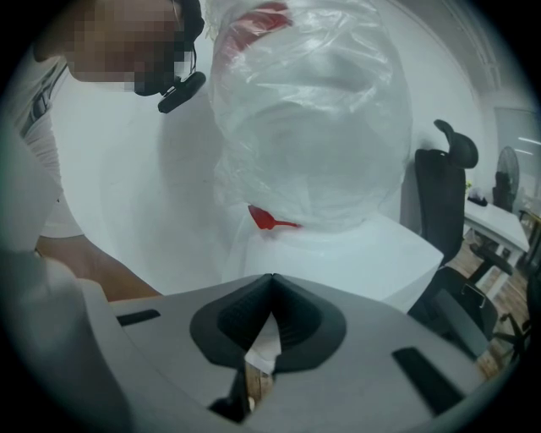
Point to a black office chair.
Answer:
(444, 195)

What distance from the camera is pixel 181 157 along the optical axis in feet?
0.865

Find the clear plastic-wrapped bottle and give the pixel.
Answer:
[313, 111]
